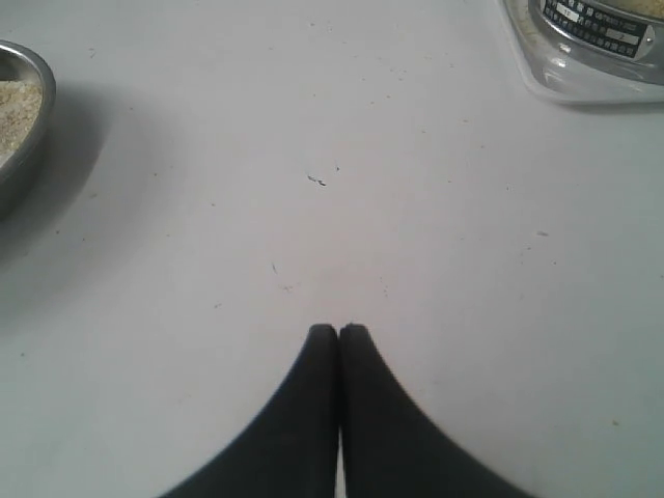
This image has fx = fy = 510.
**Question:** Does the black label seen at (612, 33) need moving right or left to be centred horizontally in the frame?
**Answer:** left

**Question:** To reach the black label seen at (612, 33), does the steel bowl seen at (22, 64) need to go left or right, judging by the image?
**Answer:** right

